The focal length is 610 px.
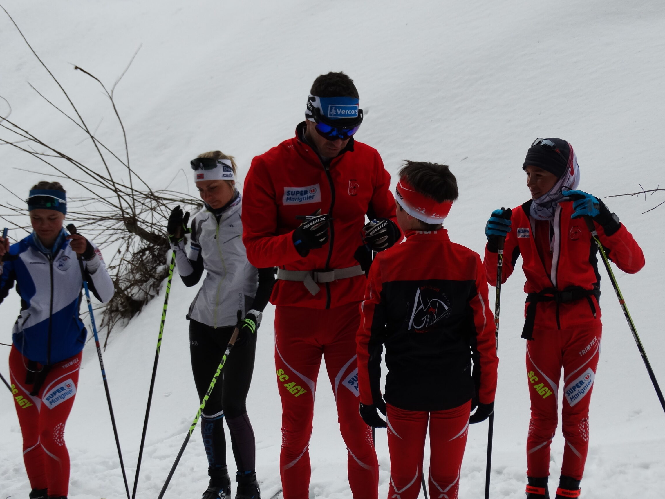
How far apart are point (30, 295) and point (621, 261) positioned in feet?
10.1

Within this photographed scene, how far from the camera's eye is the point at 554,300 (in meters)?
2.95

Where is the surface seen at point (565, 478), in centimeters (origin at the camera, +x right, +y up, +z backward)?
(113, -111, -296)

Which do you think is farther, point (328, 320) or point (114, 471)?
point (114, 471)

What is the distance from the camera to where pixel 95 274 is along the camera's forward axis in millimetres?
3439

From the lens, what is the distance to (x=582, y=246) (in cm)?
295

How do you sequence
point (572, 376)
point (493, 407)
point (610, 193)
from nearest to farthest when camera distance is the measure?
point (493, 407) < point (572, 376) < point (610, 193)

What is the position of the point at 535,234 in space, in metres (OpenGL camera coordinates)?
(1.02, 0.08, -3.06)

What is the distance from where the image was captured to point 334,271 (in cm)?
278

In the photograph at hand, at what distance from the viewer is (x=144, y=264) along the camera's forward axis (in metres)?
7.03

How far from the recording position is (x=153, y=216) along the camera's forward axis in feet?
23.9

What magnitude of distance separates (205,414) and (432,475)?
1.43m

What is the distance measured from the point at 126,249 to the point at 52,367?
152 inches

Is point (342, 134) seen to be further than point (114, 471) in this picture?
No

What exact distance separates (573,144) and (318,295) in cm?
444

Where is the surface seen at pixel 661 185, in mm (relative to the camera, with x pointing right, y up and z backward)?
(2871, 554, -5290)

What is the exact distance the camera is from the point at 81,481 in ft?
13.5

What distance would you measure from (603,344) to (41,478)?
3855 millimetres

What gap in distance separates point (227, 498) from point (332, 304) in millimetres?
1481

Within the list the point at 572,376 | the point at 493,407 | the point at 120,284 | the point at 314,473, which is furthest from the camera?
the point at 120,284

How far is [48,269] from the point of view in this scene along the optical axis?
338 cm

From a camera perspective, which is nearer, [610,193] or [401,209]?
[401,209]

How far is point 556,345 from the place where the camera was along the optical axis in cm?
299
